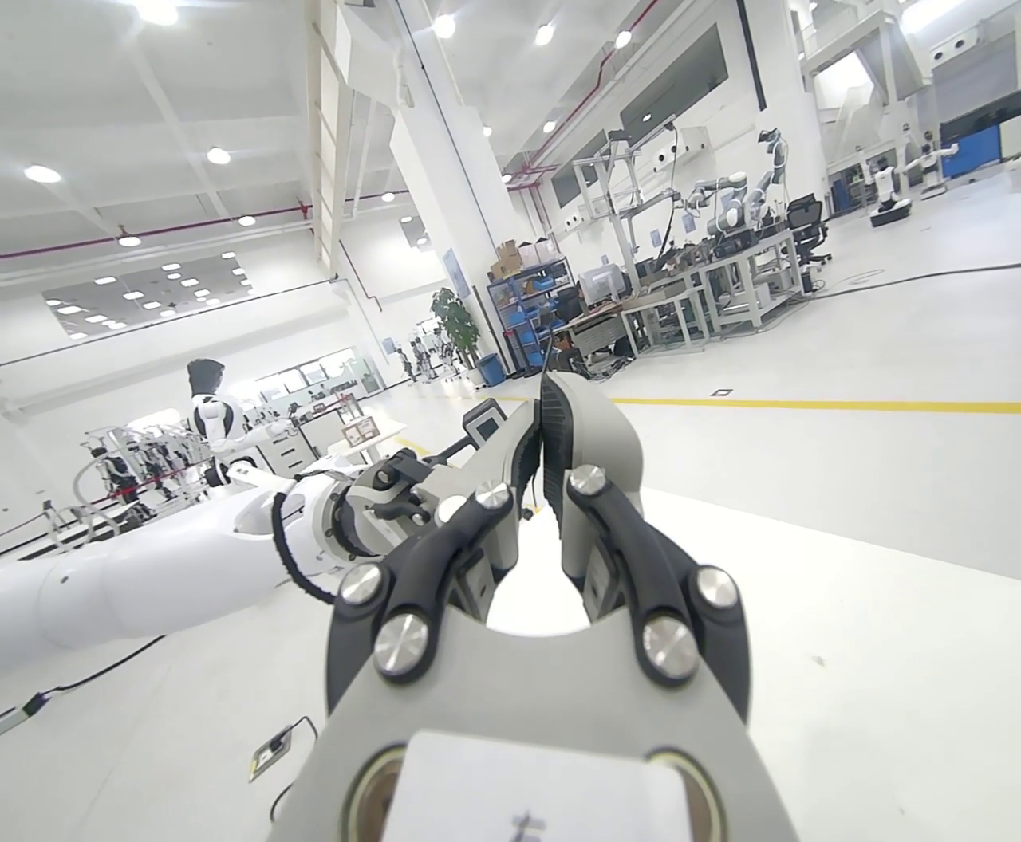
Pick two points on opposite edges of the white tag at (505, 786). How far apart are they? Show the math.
Physical span ≈ 3.7 cm
Opposite edges: (397, 786), (683, 786)
Span in the image = 683 - 397 = 286 px
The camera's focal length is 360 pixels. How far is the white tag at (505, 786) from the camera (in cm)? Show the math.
Distance from the camera = focal length · physical span / span in the image = 360 · 3.7 / 286 = 4.7 cm
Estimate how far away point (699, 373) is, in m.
3.110
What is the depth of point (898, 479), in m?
1.375
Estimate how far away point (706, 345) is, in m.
3.689
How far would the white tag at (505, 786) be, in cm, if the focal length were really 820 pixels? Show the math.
Distance from the camera = focal length · physical span / span in the image = 820 · 3.7 / 286 = 10.6 cm
